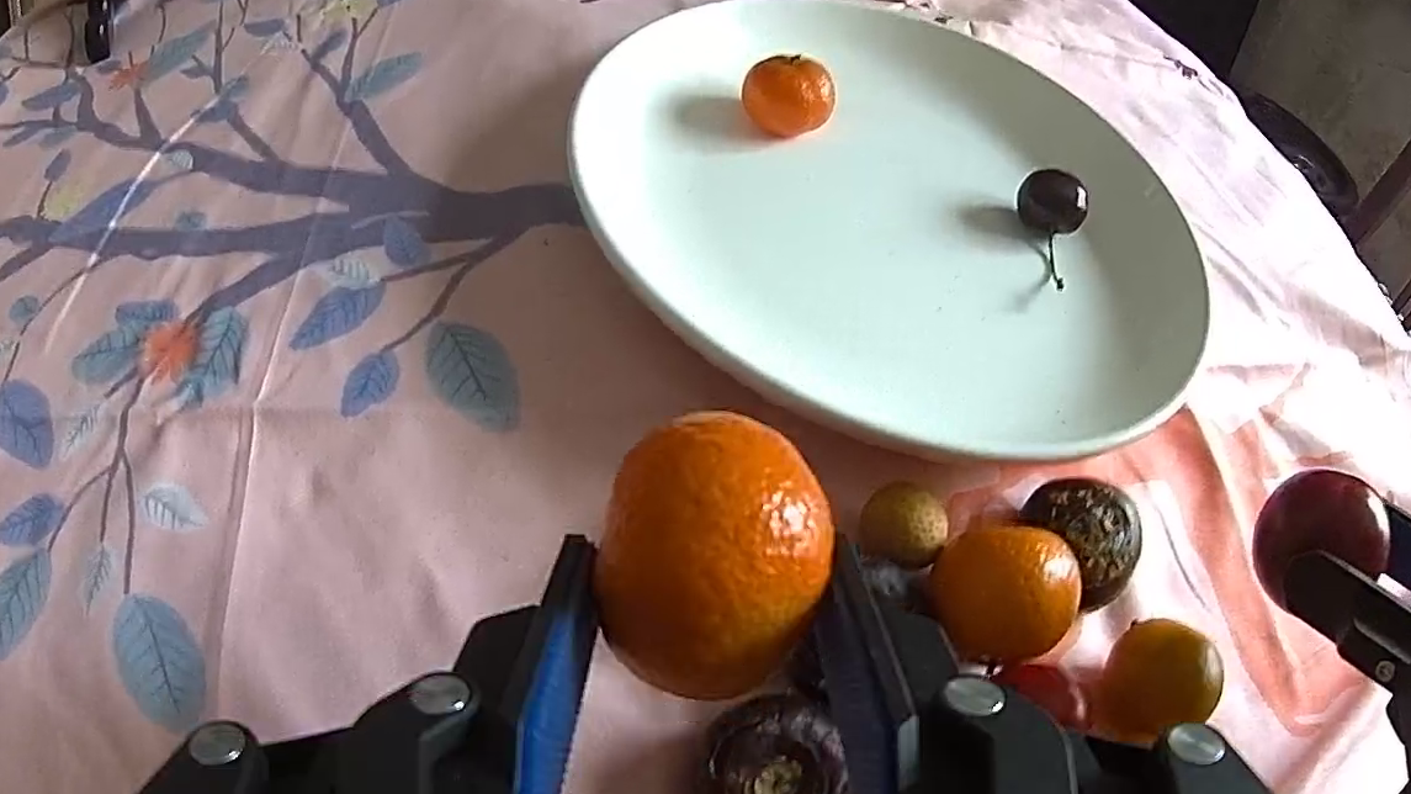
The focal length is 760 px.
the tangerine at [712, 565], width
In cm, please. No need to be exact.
3 cm
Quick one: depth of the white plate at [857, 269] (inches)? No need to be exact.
10 in
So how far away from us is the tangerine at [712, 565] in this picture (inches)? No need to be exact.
4 in
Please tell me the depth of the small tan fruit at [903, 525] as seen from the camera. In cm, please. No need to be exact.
19 cm
